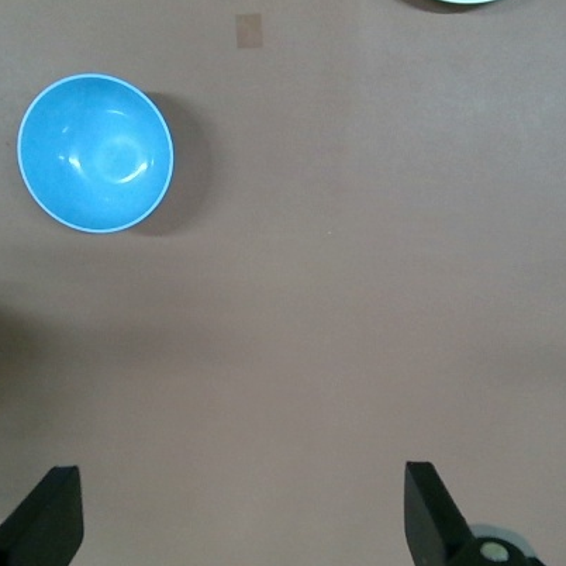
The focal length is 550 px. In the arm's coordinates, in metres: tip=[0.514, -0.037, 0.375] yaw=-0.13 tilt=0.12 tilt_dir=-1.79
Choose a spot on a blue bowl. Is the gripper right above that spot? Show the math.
Blue bowl: at (96, 142)
Spot straight below the gripper: (273, 249)
Error right in the image ≈ -0.161 m
Error up in the image ≈ 0.106 m
Image right, in the arm's axes = (cos(yaw), sin(yaw)) = (cos(-0.13), sin(-0.13)) = (0.992, -0.130)
Image up, in the arm's axes = (-sin(yaw), cos(yaw)) = (0.130, 0.992)
Move = error right * image right + error up * image up = -0.161 * (0.992, -0.130) + 0.106 * (0.130, 0.992) = (-0.146, 0.126) m
Goal = tip + move = (0.514, -0.037) + (-0.146, 0.126) = (0.368, 0.089) m
Distance to move = sqrt((-0.146)^2 + 0.126^2) = 0.193 m
Lined up (within 0.02 m)? 0.193 >= 0.02, so no
